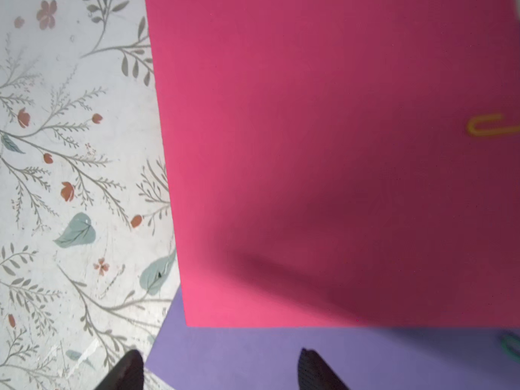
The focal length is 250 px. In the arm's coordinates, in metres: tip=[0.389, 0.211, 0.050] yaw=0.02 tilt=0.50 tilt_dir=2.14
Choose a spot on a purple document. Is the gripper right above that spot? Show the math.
Purple document: at (437, 382)
Going straight down, the gripper lands at: (245, 321)
Error right in the picture ≈ 0.085 m
Error up in the picture ≈ -0.015 m
Picture right, in the arm's axes = (cos(yaw), sin(yaw)) = (cos(0.02), sin(0.02)) = (1.000, 0.020)
Picture up, in the arm's axes = (-sin(yaw), cos(yaw)) = (-0.020, 1.000)
Move = error right × picture right + error up × picture up = 0.085 × (1.000, 0.020) + (-0.015) × (-0.020, 1.000) = (0.085, -0.013) m
Goal = tip + move = (0.389, 0.211) + (0.085, -0.013) = (0.474, 0.198) m
Distance to move = √(0.085² + (-0.013)²) = 0.086 m
Lined up (within 0.02 m)? 0.086 ≥ 0.02, so no
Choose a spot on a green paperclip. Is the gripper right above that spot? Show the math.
Green paperclip: at (508, 338)
Going straight down, the gripper lands at: (245, 321)
Error right in the picture ≈ 0.107 m
Error up in the picture ≈ 0.007 m (measured parallel to the ground, though from here the point appears below the landing spot)
Picture right, in the arm's axes = (cos(yaw), sin(yaw)) = (cos(0.02), sin(0.02)) = (1.000, 0.020)
Picture up, in the arm's axes = (-sin(yaw), cos(yaw)) = (-0.020, 1.000)
Move = error right × picture right + error up × picture up = 0.107 × (1.000, 0.020) + 0.007 × (-0.020, 1.000) = (0.107, 0.009) m
Goal = tip + move = (0.389, 0.211) + (0.107, 0.009) = (0.496, 0.220) m
Distance to move = √(0.107² + 0.009²) = 0.107 m
Lined up (within 0.02 m)? 0.107 ≥ 0.02, so no
